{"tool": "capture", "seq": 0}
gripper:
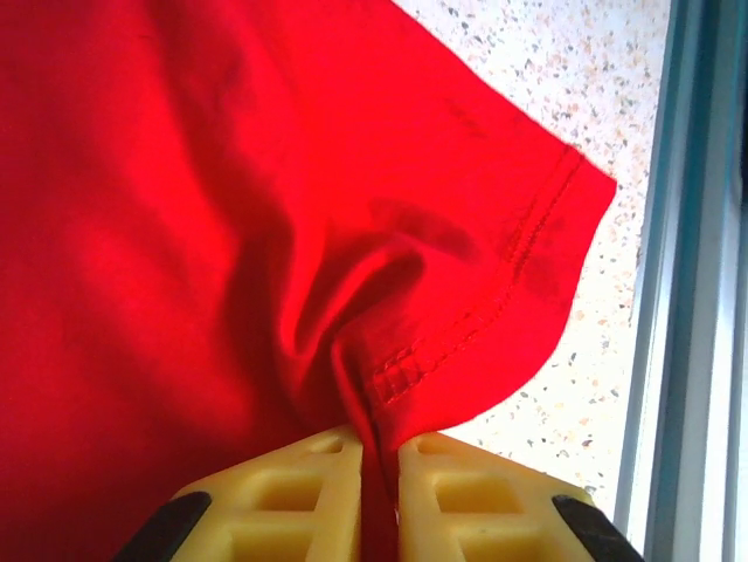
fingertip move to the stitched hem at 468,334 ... Right by 2.2 centimetres; up by 0.8 centimetres; forward by 3.0 centimetres.
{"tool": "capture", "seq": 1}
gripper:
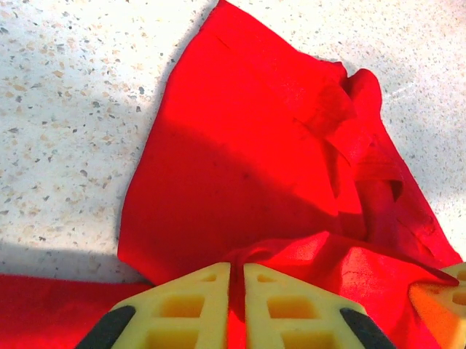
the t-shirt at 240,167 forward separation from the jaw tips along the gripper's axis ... 9.8 centimetres.
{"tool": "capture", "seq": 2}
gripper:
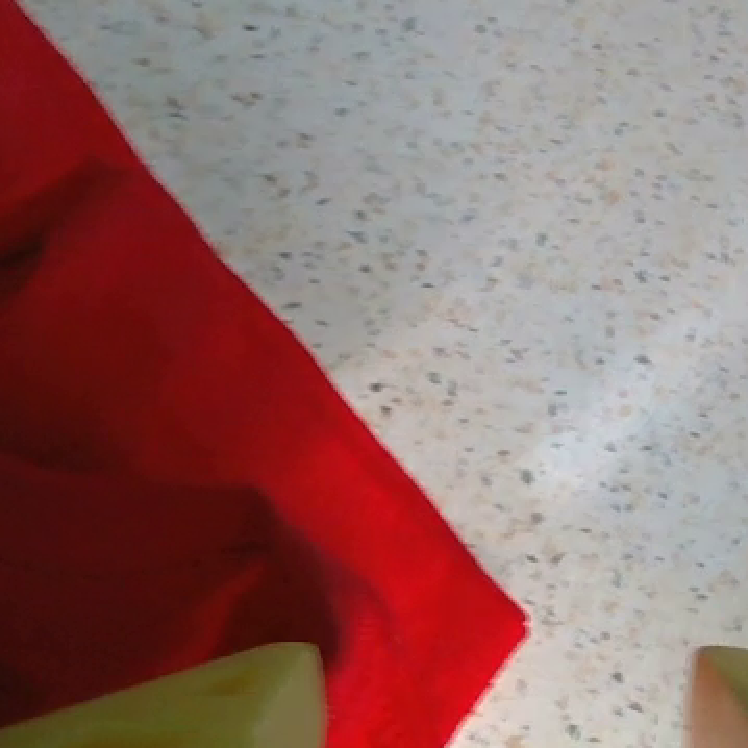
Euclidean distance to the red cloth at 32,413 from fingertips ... 8.7 centimetres.
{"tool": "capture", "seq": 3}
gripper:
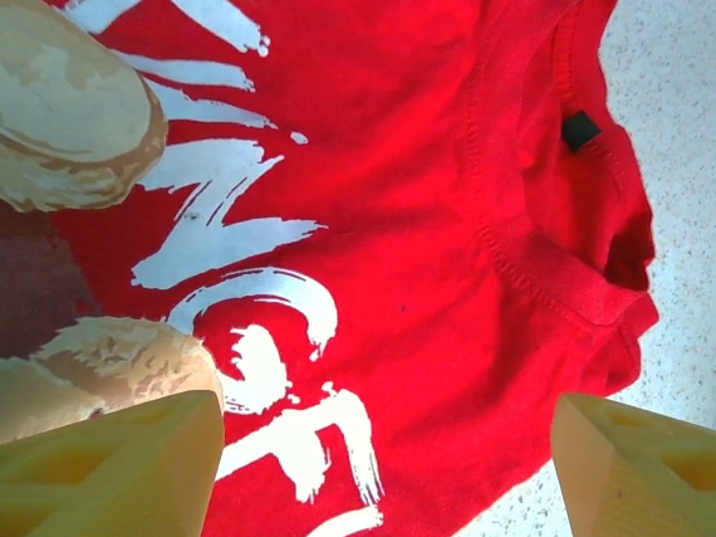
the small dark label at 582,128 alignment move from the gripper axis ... Right by 9.6 centimetres; up by 1.1 centimetres.
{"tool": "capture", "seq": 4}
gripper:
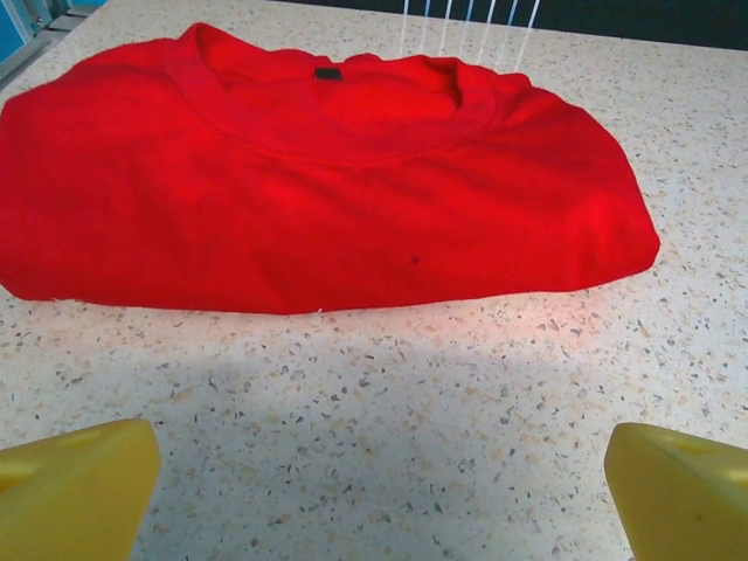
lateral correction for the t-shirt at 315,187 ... Left.
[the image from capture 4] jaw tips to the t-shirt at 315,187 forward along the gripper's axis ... 11.5 centimetres.
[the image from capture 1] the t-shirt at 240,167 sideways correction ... Right by 0.2 centimetres.
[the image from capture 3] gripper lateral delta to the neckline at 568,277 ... Right by 8.1 centimetres.
